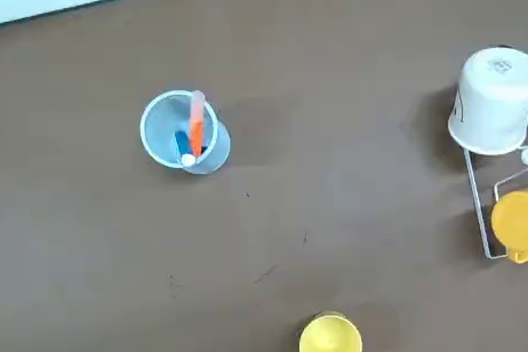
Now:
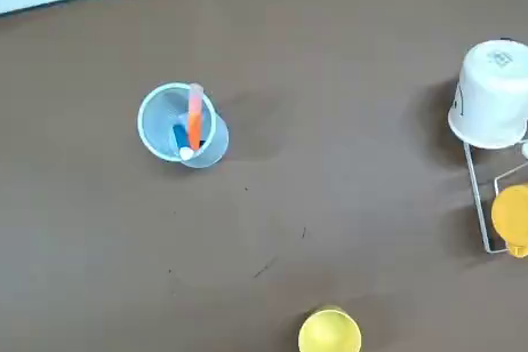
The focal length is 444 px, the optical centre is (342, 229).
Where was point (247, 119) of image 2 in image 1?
[248, 126]
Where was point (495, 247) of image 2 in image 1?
[495, 253]
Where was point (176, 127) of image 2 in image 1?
[178, 134]
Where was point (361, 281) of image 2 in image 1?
[362, 287]
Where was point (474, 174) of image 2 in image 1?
[474, 180]
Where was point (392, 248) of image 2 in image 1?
[393, 254]
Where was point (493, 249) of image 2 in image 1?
[493, 255]
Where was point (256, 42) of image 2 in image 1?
[257, 50]
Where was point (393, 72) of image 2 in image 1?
[393, 79]
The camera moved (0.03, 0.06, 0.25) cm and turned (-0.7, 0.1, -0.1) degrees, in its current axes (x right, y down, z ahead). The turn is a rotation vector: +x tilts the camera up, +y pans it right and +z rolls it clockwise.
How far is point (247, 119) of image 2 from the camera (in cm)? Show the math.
Same point in image 1: (248, 126)
Lens distortion: small
With the camera's turn undone = (248, 126) rotated by (0.7, -0.1, 0.1) degrees = (247, 120)
Shift in y = 120 − 119 = 1 px, too small to triangulate
Depth by eye ≈ 60.8 cm
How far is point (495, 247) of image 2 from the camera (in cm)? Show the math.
Same point in image 1: (495, 253)
Lens distortion: small
With the camera's turn undone = (495, 253) rotated by (0.7, -0.1, 0.1) degrees = (494, 248)
Shift in x = 494 − 495 = -1 px, too small to triangulate
Depth by eye ≈ 61.6 cm
